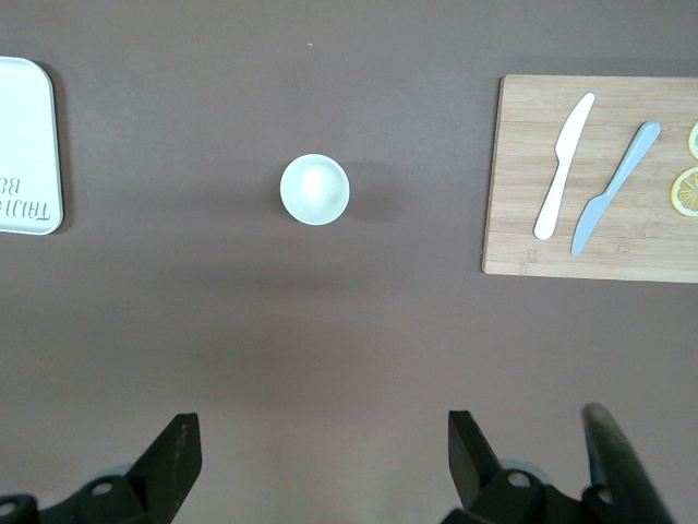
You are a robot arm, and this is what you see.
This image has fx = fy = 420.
> In this picture, how far from the camera is the point at 570,302?
0.554 m
> Work out how much farther the point at 341,370 lies from the camera than the point at 274,60 does.
0.092 m
> depth from camera for the point at 58,396
0.635 m
> How far off is the point at 649,140 from whoever took this picture?
0.488 m
> Please give distance of the point at 133,269 from the point at 58,396.
0.249 m
